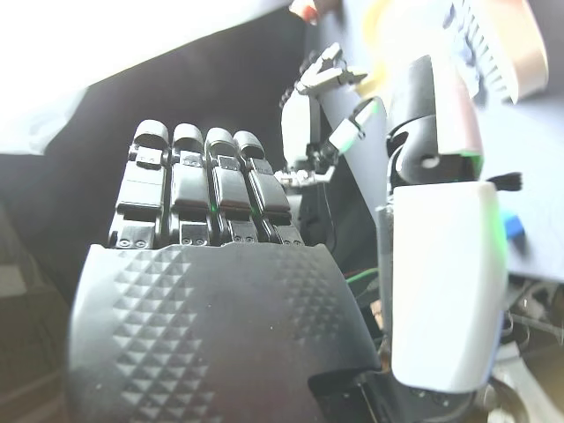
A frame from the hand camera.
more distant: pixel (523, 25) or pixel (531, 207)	Pixel (531, 207)
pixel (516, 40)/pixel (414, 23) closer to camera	Pixel (516, 40)
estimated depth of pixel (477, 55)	28.4 centimetres
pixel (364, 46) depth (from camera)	47.9 centimetres
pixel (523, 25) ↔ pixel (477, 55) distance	11.4 centimetres
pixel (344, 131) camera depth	44.3 centimetres
